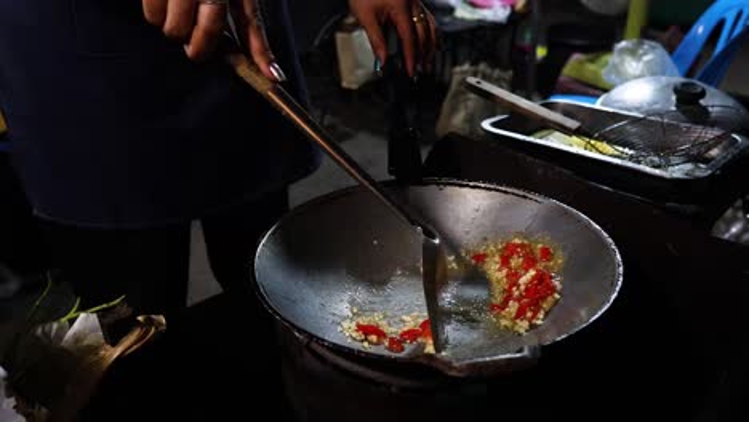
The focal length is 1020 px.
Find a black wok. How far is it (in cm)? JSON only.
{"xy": [389, 277], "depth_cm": 119.5}
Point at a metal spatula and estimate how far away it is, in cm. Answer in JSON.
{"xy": [357, 173], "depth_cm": 101.7}
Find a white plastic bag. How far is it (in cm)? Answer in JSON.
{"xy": [639, 61], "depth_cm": 202.0}
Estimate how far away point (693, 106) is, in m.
1.471
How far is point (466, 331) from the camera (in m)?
1.106
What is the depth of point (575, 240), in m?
1.122
